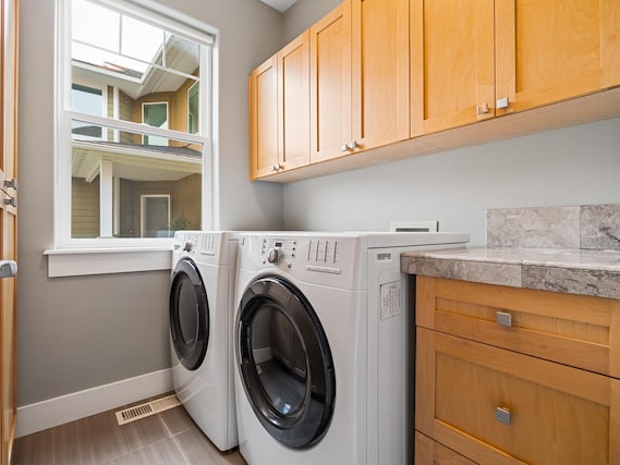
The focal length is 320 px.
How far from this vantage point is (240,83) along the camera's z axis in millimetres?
2371

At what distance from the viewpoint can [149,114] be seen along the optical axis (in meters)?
2.12

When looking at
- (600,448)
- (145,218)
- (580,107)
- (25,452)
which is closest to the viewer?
(600,448)

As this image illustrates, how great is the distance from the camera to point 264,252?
4.18 feet

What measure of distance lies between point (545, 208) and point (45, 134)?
2.39 metres

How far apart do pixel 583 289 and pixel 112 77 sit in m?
2.50

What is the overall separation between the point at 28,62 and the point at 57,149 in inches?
17.3

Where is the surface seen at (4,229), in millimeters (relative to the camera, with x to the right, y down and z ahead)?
(-1089, -11, 1095)

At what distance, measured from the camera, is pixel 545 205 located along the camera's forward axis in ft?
4.37

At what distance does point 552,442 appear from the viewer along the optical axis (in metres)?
0.83

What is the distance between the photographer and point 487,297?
3.08ft

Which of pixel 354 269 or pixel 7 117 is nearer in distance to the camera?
pixel 354 269

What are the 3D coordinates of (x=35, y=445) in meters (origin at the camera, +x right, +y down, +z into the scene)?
(-1.34, 1.04, 1.51)

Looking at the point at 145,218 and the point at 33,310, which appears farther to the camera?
the point at 145,218

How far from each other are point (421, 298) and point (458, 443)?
43 cm

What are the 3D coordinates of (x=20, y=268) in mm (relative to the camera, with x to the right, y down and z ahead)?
(-1484, 184, 1574)

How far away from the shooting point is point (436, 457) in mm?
1042

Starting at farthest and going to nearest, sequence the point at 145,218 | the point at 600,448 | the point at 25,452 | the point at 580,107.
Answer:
the point at 145,218
the point at 25,452
the point at 580,107
the point at 600,448

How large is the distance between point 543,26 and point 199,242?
1.59 m

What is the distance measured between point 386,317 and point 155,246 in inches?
63.9

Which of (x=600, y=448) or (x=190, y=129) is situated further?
(x=190, y=129)

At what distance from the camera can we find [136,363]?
1.95m

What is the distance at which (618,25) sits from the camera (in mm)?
908
